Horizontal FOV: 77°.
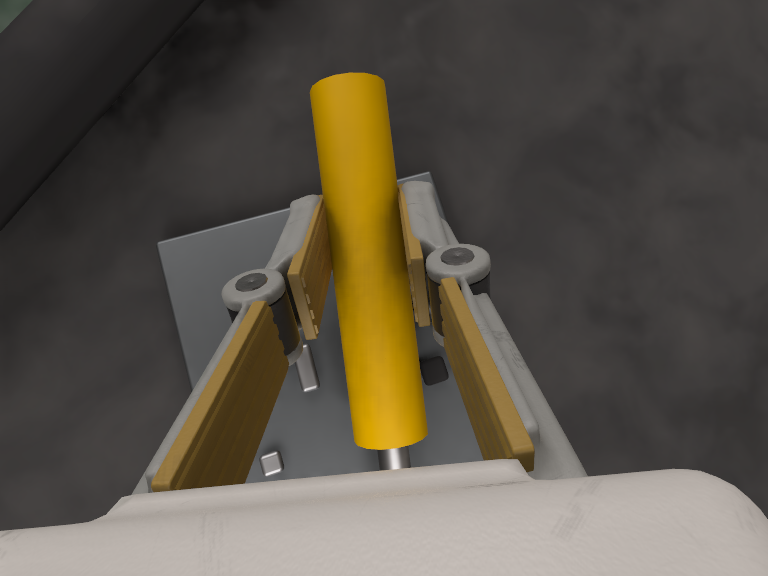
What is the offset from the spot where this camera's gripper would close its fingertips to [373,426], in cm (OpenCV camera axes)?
(0.3, 6.6, -0.4)

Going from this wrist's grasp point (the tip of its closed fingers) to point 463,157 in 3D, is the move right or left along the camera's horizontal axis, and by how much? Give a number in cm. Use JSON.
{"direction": "right", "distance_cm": 4.6}

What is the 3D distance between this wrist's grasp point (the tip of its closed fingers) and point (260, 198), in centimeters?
7.9

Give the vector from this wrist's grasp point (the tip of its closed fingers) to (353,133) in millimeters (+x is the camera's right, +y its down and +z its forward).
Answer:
(-4, -35, -8)

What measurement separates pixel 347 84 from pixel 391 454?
0.431 feet

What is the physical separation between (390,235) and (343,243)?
1.7 cm

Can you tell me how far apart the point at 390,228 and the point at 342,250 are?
0.061 feet

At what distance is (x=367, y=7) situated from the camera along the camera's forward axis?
0.812 feet

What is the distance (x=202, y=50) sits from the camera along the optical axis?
0.236m

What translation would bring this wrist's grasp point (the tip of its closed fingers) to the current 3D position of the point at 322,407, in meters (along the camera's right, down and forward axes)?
(-0.019, 0.068, 0.033)

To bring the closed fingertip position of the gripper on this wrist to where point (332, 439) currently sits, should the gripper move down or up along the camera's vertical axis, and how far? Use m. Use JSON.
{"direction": "down", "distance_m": 0.081}

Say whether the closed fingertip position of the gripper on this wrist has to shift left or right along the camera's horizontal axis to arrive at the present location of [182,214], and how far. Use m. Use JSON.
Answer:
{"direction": "left", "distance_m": 0.086}

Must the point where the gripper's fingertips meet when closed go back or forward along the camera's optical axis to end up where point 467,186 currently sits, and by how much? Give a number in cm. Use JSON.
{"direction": "forward", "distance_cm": 6.4}

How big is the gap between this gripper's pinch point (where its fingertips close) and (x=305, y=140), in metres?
0.087

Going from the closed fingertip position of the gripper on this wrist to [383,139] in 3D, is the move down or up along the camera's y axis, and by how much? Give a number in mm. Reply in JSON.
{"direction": "up", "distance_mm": 35}

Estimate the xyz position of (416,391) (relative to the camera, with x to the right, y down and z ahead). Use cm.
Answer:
(1.2, 3.7, 17.1)

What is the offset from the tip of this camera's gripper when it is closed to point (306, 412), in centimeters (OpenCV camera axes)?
(-2.6, 7.0, 3.2)

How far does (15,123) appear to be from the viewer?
18.3 cm

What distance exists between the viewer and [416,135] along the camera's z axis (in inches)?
9.36

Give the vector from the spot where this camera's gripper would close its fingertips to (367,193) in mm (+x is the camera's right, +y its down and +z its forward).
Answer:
(1, -15, -7)
